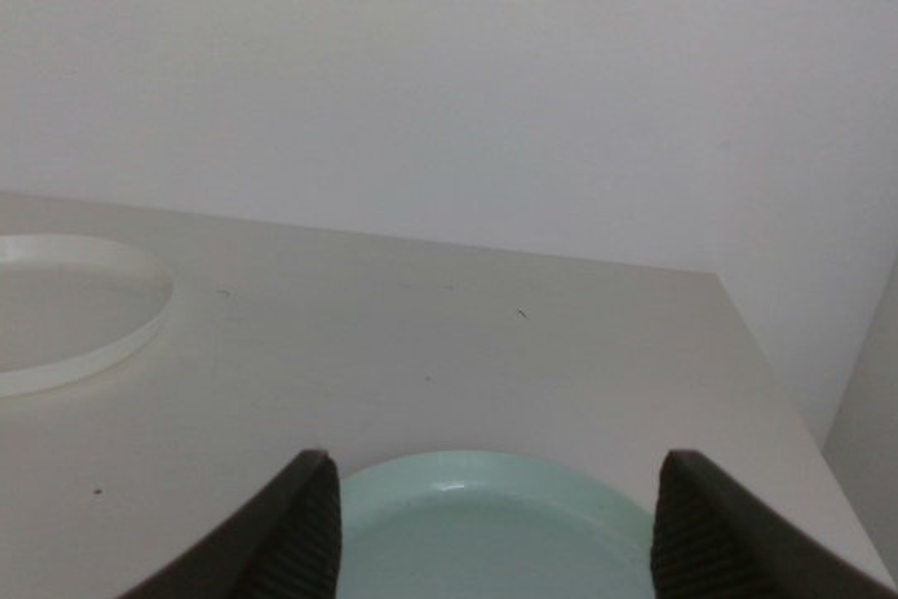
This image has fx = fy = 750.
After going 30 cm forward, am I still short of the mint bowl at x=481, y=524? No.
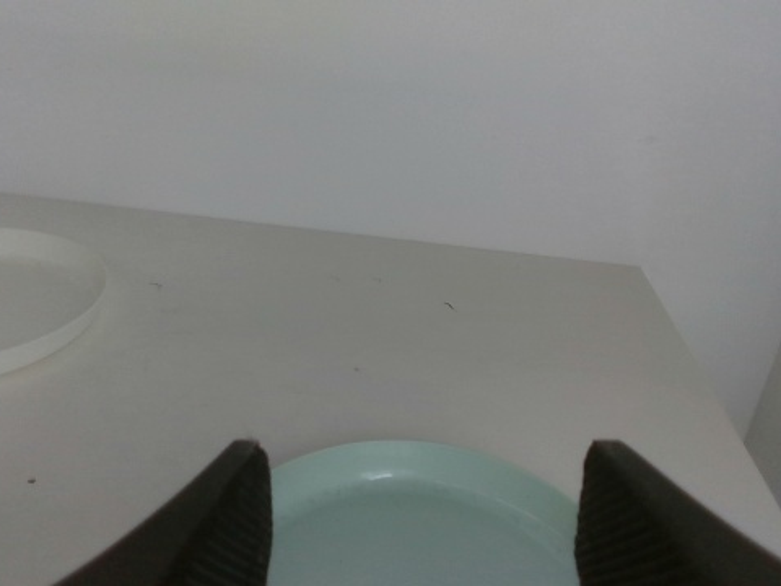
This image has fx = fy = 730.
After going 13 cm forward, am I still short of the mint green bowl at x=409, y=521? Yes.
